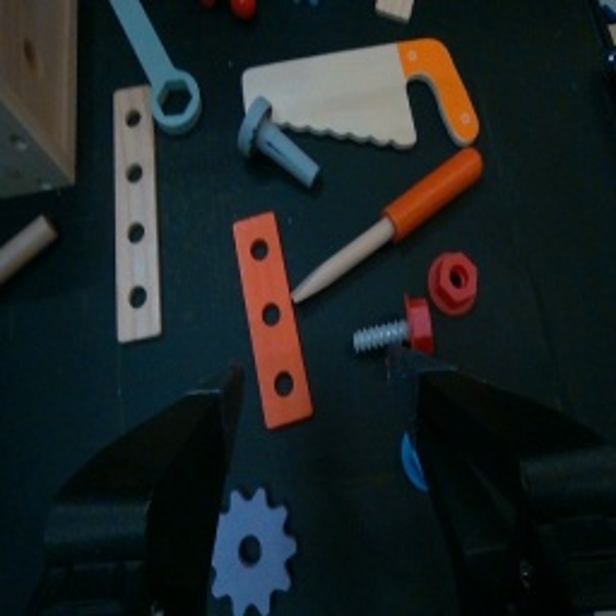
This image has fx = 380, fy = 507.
How far is the spot at pixel (133, 545) from where the picture was taken? (Unit: meters) around 0.068 metres
Quick one: depth of the spot at pixel (482, 554)? (Unit: meters) around 0.100 metres
Looking at this photo, what's the depth of the spot at pixel (518, 386)? (Unit: meters) around 0.241 metres
